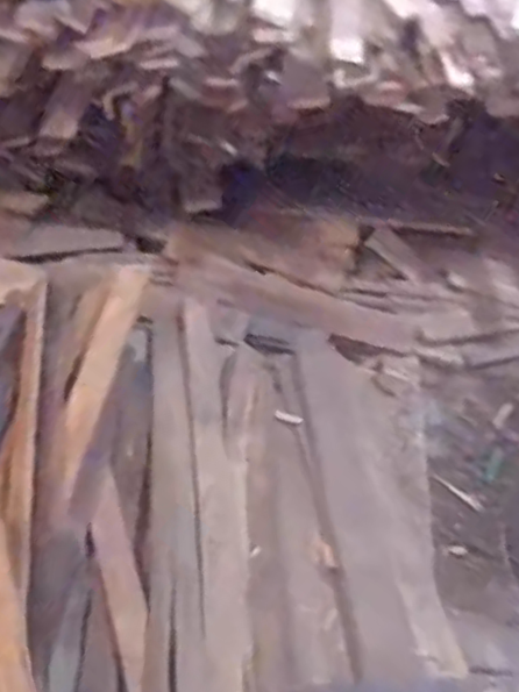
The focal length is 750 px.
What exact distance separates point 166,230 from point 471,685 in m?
1.480

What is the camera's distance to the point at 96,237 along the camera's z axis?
6.589 feet

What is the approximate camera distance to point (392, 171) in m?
2.112

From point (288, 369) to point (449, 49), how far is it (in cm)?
81.2

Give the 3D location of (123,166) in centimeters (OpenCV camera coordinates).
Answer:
(-34.9, -45.6, 194.1)

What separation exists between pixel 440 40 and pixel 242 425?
939 mm

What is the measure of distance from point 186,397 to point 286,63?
86.1cm

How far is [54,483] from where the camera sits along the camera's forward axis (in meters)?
1.411

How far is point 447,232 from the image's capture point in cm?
225.4

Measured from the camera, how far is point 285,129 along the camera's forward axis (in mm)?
1994

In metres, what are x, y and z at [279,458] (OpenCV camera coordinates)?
(0.047, 0.264, 1.739)

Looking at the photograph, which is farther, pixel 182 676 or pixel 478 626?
pixel 478 626

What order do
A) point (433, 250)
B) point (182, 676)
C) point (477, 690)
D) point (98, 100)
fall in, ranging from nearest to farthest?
point (477, 690) < point (182, 676) < point (98, 100) < point (433, 250)

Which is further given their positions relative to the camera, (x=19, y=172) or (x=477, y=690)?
(x=19, y=172)

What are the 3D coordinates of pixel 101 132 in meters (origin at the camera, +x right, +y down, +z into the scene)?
(-0.386, -0.519, 1.851)

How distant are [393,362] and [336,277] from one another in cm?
27.5

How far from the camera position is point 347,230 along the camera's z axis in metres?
2.204

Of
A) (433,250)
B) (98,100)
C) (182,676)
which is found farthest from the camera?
(433,250)

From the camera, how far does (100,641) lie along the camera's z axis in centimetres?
124.9

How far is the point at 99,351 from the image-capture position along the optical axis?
5.210ft

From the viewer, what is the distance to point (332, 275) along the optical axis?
2.049 metres

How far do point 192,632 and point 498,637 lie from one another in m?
0.713

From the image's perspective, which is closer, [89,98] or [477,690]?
[477,690]
